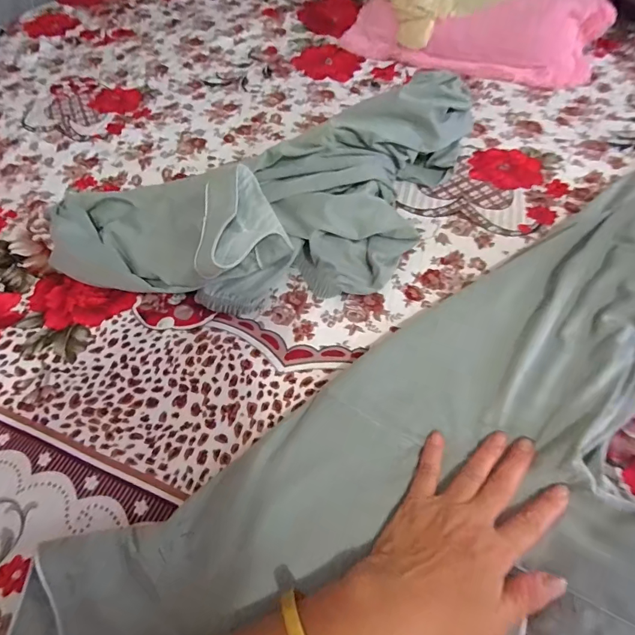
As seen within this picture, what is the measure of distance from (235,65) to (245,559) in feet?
2.28

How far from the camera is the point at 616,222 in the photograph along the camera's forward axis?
1.318 ft

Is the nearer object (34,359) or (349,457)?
(349,457)

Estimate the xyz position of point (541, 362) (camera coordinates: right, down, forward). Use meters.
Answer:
(0.195, 0.039, 0.366)

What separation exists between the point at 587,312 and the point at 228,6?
0.82 meters

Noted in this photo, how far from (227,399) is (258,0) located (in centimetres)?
80.8

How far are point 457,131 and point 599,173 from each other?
0.581ft

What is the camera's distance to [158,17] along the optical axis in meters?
0.79

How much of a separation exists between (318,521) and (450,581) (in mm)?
95

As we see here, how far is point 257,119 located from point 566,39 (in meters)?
0.44

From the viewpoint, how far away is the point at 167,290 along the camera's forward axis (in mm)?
403

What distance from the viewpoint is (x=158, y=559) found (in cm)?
28.7

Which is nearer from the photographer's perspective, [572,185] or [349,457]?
[349,457]

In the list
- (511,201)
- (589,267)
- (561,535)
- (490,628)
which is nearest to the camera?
(490,628)

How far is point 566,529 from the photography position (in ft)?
0.98

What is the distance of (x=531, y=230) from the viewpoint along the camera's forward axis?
1.494ft

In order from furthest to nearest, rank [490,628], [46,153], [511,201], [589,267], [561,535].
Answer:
[46,153] > [511,201] > [589,267] > [561,535] > [490,628]

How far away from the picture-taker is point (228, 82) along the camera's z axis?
64.9 cm

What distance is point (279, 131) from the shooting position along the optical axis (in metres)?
0.57

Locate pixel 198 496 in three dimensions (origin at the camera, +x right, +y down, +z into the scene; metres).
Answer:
(-0.088, 0.132, 0.312)

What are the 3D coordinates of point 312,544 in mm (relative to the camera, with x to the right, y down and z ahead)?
(-4, 163, 302)

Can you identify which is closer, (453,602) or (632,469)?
(453,602)

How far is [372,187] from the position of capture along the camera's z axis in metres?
0.41
